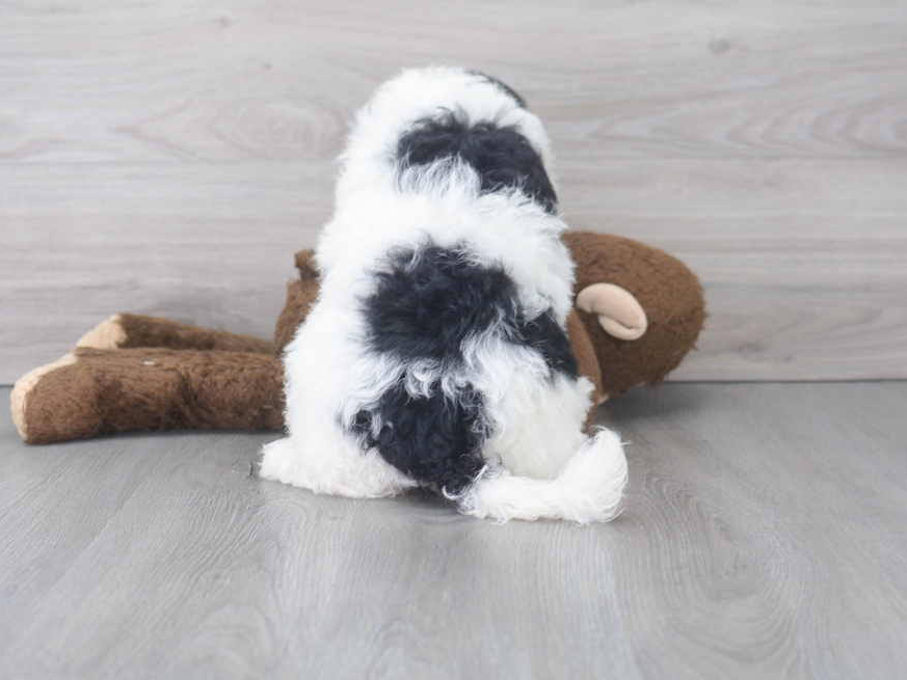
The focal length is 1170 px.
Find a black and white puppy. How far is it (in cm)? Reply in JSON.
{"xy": [445, 317], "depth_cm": 64.8}
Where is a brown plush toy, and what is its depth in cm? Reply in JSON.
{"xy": [249, 372], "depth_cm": 78.9}
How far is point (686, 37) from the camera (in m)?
0.892
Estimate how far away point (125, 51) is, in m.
0.888
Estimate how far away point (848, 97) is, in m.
0.900
